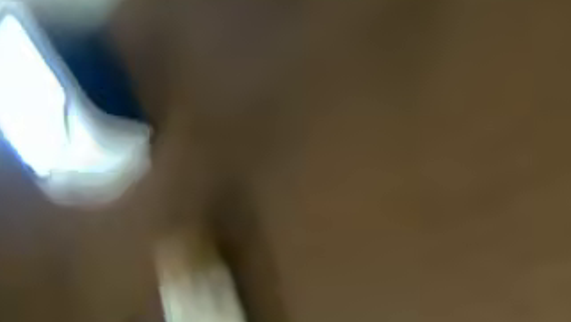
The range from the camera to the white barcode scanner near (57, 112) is 0.44 m.
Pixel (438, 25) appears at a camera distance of 0.31 m.
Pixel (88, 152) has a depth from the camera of 0.44 m.
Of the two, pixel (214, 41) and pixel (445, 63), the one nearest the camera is pixel (445, 63).
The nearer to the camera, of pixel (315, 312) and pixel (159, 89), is pixel (315, 312).
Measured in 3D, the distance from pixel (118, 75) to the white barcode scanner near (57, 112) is 0.06 m.
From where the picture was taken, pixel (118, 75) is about 0.47 m away.
